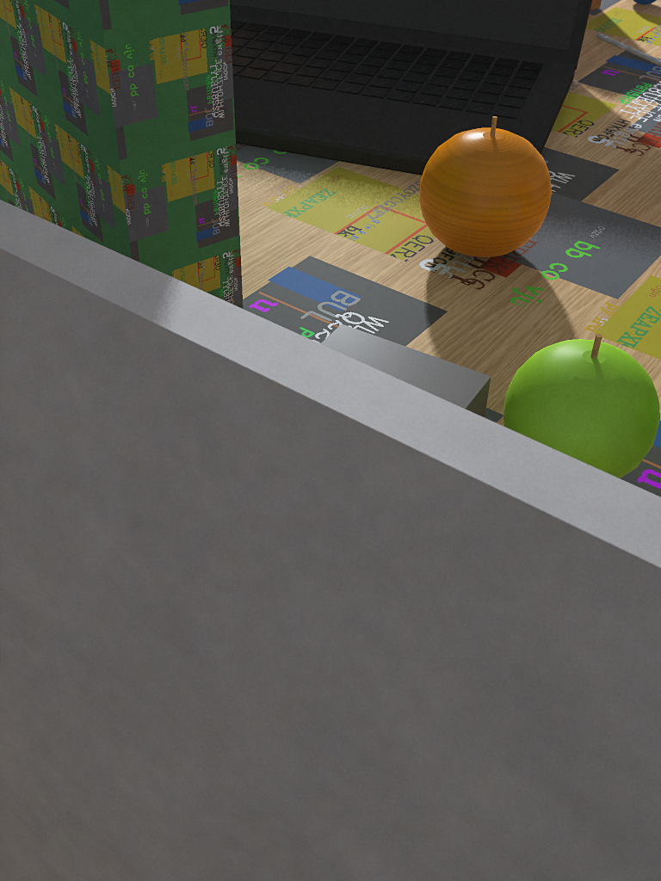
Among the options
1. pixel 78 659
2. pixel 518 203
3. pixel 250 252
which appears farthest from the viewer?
pixel 250 252

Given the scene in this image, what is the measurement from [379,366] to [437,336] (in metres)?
0.09

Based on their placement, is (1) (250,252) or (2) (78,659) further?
(1) (250,252)

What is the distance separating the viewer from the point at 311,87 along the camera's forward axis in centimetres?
71.0

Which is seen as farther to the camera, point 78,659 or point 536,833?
point 78,659

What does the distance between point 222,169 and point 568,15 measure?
1.489 feet

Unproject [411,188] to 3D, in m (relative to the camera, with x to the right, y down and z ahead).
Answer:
(0.051, -0.159, 0.618)

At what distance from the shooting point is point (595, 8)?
89.7 centimetres

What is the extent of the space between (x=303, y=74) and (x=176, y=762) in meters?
0.51

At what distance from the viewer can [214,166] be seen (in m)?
0.42

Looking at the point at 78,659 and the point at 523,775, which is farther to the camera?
the point at 78,659

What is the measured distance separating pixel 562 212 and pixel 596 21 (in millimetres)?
372

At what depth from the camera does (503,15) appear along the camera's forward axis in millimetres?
767

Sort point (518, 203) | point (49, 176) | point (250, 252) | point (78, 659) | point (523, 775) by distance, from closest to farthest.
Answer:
point (523, 775) < point (78, 659) < point (49, 176) < point (518, 203) < point (250, 252)

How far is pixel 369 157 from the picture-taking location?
2.083 feet

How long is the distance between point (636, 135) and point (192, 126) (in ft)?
1.32

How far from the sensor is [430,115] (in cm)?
67.6

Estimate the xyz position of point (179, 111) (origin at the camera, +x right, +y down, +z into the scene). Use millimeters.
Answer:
(-61, -133, 395)

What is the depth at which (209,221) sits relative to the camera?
17.10 inches

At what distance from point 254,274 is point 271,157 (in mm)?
148

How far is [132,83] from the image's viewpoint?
37.6 cm

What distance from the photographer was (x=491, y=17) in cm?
76.9

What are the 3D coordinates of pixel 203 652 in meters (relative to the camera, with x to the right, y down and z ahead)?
(-0.046, 0.076, 0.352)
